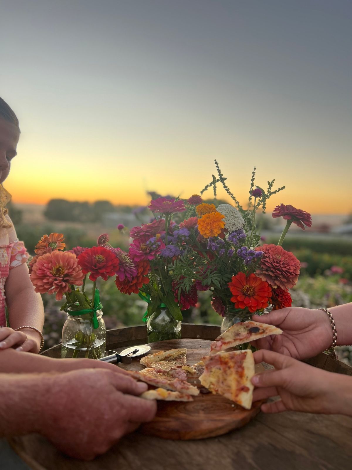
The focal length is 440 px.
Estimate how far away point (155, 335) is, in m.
0.92
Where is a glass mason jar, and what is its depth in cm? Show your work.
Location: (83, 336)
Edges: (79, 357), (89, 313)
Apparent size = √((89 - 79)² + (357 - 313)²) = 45 px
Actual size ≈ 8.1 cm
Distance from the camera = focal length · actual size / apparent size = 440 · 8.1 / 45 = 79.2 cm
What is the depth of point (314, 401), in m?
0.63
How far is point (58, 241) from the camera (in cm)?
78.9
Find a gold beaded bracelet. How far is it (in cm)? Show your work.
Location: (34, 330)
Edges: (20, 326), (43, 342)
Apparent size = √((43 - 20)² + (342 - 326)²) = 28 px
Actual size ≈ 5.7 cm
Distance from the camera = focal length · actual size / apparent size = 440 · 5.7 / 28 = 89.6 cm
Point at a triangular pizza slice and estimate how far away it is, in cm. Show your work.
Location: (164, 381)
Edges: (126, 371), (198, 391)
Apparent size = √((198 - 126)² + (391 - 371)²) = 75 px
Actual size ≈ 11.5 cm
Distance from the camera = focal length · actual size / apparent size = 440 · 11.5 / 75 = 67.5 cm
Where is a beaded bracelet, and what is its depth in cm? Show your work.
Location: (332, 326)
Edges: (326, 308), (335, 345)
Apparent size = √((335 - 326)² + (345 - 308)²) = 38 px
Actual size ≈ 7.0 cm
Distance from the camera = focal length · actual size / apparent size = 440 · 7.0 / 38 = 81.1 cm
